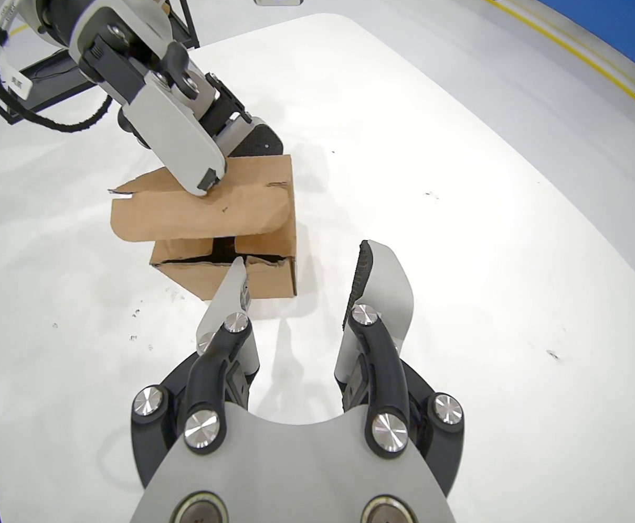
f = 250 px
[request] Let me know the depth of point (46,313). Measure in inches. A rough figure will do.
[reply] Looks like 8in.
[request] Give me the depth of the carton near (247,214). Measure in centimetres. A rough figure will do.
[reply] Looks like 11cm.
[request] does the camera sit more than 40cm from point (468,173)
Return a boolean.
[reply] False
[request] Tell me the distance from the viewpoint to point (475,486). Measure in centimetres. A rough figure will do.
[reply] 17cm or so.
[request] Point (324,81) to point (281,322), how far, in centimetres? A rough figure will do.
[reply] Just about 32cm.
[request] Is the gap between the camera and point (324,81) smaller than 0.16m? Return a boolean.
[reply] False
